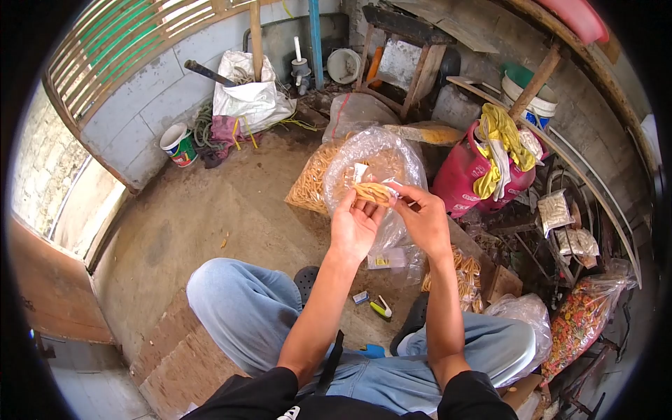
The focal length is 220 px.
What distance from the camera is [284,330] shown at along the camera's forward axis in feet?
1.184

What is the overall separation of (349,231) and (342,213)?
0.032 metres

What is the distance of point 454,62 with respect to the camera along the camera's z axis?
0.817 meters

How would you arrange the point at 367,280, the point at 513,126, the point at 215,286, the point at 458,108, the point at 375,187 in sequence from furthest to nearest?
the point at 458,108, the point at 367,280, the point at 513,126, the point at 375,187, the point at 215,286

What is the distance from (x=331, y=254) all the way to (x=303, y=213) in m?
0.543

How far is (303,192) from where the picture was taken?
77.2 cm

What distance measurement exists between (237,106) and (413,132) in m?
0.824

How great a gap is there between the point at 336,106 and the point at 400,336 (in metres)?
0.976

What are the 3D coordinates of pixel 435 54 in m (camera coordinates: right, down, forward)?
(0.437, -0.743, 0.691)

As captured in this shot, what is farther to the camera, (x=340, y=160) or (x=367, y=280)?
(x=367, y=280)

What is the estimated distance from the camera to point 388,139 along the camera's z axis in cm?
62.0

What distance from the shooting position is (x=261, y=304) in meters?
0.323

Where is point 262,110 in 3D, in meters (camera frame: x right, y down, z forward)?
(-0.377, -0.531, 0.920)

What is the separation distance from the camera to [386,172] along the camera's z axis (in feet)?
2.279

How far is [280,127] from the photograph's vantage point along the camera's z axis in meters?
1.044

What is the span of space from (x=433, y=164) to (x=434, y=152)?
61 mm

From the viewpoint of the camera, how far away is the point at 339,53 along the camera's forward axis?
1.157 m

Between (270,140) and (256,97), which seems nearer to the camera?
(256,97)

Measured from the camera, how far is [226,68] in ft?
2.311

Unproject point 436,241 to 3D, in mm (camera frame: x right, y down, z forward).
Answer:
(144, 34, 292)

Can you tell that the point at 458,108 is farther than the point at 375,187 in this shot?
Yes

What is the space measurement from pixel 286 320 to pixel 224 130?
3.000ft

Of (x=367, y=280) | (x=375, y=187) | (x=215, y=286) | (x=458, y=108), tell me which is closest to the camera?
(x=215, y=286)
